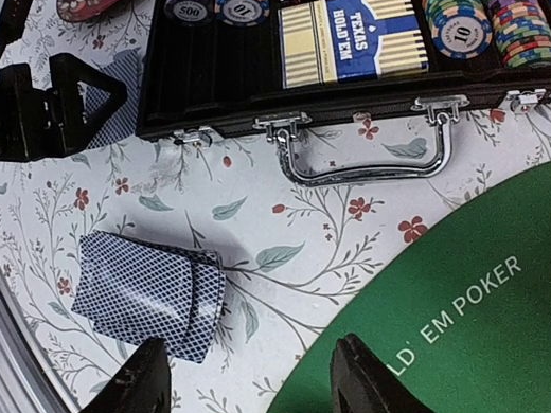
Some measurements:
**Question:** Identify whether the case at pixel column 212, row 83 is left or right of the gripper in the image.
**Answer:** left

**Question:** vertical distance from gripper axis to the case (gripper frame)? (Unit: cm)
**Answer:** 3.7 up

**Question:** Where along the depth axis is the case, counting from the camera? (Unit: cm) Number only.
**Answer:** 24.0

